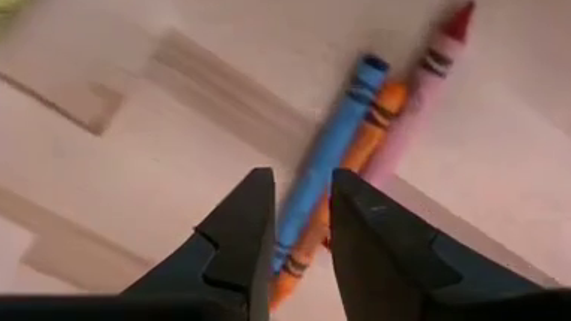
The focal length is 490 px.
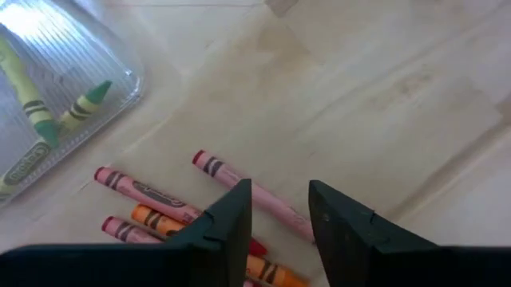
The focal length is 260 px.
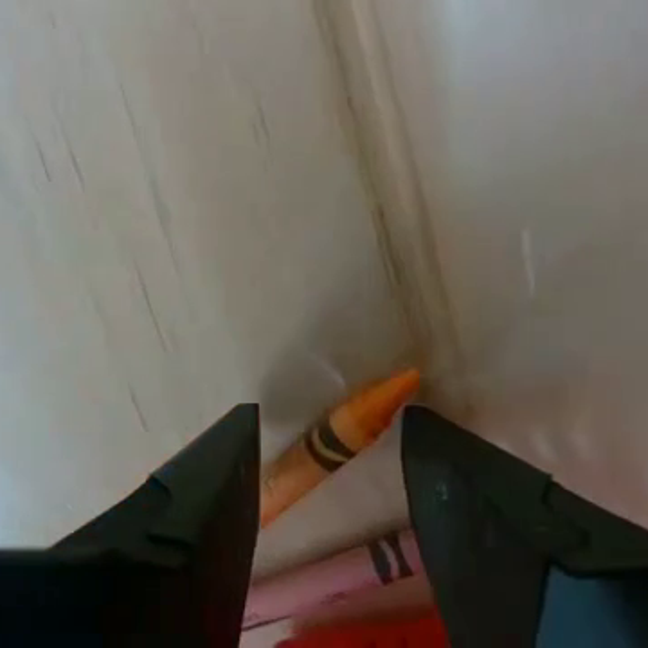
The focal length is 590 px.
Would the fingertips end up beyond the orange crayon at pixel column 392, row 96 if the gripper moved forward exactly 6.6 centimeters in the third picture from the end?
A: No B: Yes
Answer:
B
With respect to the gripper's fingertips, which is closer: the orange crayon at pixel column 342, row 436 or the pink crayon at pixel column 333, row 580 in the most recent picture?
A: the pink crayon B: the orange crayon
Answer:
B
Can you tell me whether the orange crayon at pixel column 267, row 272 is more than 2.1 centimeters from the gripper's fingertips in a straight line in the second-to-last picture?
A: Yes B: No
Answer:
A
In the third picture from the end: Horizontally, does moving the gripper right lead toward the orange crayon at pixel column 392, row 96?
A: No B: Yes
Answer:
B
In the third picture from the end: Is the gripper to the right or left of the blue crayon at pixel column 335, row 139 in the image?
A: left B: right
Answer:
A
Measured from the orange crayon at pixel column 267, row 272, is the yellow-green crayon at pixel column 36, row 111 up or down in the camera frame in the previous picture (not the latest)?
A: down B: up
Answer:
B
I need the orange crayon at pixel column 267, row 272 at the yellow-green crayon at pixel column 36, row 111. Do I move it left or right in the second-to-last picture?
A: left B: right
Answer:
A
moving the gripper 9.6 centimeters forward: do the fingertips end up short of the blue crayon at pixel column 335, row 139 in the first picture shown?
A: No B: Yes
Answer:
A
